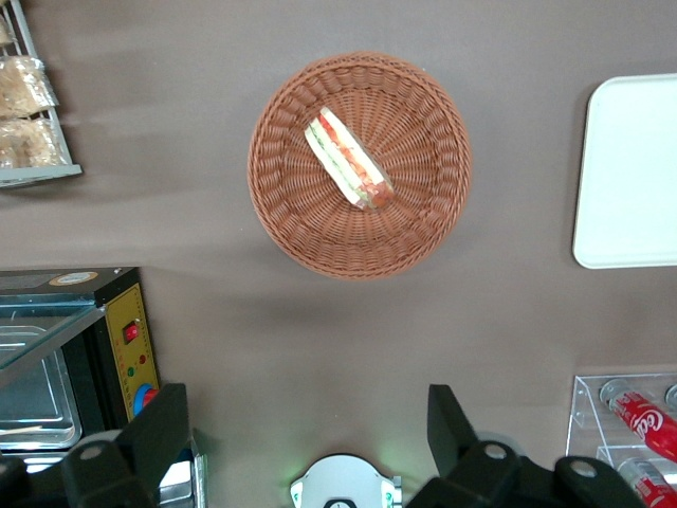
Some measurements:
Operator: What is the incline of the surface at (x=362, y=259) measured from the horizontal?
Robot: ~50°
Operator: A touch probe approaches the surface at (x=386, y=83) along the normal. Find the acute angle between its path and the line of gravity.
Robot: ~64°
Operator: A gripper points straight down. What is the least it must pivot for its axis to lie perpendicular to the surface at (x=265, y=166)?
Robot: ~59°
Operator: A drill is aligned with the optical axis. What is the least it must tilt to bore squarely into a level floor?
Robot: ~15°
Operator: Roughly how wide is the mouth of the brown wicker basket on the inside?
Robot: ~27.5 centimeters
